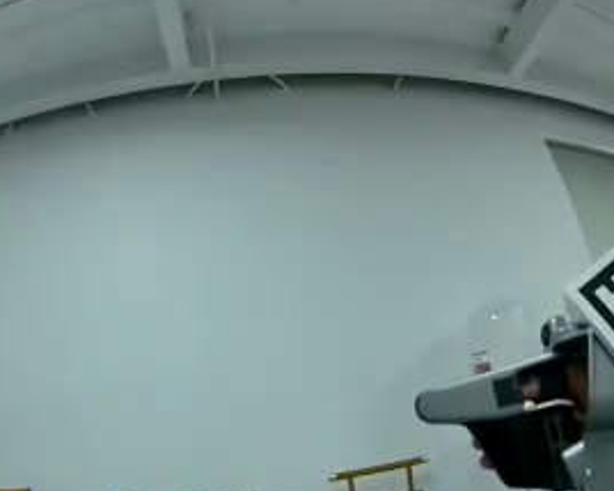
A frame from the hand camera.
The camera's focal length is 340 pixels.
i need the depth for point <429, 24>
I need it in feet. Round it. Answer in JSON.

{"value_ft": 7}

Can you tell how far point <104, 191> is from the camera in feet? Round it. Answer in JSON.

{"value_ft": 5}

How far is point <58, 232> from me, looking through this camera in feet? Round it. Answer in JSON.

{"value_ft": 5}

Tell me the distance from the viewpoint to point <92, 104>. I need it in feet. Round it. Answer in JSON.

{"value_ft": 6}

